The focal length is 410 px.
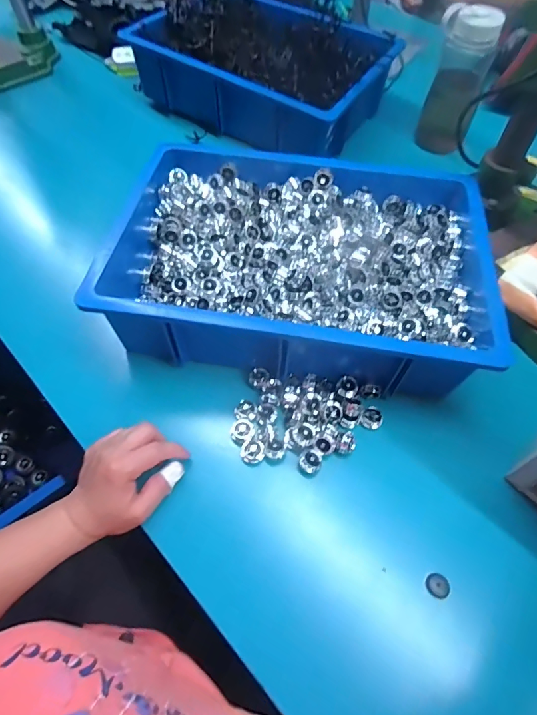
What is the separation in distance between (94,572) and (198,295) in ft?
1.193

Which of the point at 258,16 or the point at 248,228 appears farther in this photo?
the point at 258,16

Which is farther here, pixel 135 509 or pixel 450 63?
pixel 450 63

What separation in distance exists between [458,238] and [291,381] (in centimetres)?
30.0

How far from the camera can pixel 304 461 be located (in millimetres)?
441

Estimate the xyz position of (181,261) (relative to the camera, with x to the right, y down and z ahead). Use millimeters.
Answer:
(-118, -130, 556)

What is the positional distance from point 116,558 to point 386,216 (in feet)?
1.925

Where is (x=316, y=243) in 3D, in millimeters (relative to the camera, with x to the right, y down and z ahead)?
(62, -150, 538)

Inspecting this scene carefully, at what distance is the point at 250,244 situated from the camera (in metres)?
0.573

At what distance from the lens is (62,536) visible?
387mm

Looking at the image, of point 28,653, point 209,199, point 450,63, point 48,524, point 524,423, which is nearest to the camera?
point 28,653

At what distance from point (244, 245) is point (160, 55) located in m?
0.468

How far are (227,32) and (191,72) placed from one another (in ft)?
0.451

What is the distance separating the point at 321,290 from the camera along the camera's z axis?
51.3 cm

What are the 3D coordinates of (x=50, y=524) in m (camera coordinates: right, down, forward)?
(-0.207, 0.160, 0.391)

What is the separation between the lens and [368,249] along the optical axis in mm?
544

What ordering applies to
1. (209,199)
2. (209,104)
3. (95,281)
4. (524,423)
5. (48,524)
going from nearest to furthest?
(48,524)
(95,281)
(524,423)
(209,199)
(209,104)

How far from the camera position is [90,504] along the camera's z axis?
0.398 metres

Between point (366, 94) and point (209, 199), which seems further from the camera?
point (366, 94)

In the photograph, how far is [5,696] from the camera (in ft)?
0.729

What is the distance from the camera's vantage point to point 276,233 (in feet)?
1.919

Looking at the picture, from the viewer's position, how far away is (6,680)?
0.233 metres

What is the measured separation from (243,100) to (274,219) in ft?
0.952
